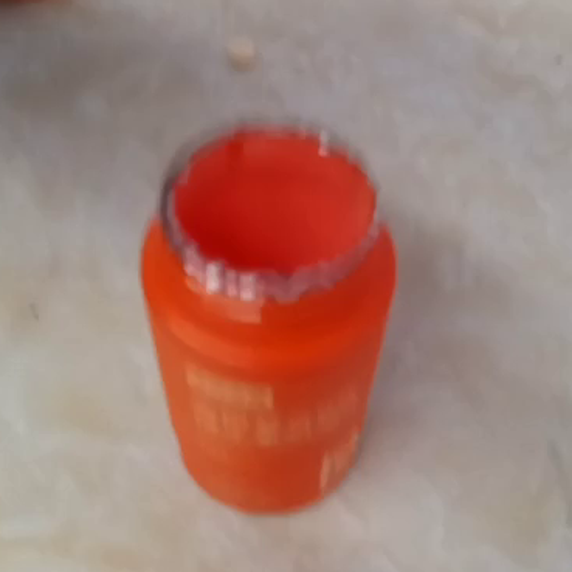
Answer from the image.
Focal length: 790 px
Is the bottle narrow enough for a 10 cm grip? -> yes
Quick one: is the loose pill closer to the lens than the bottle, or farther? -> farther
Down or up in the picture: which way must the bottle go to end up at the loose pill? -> up
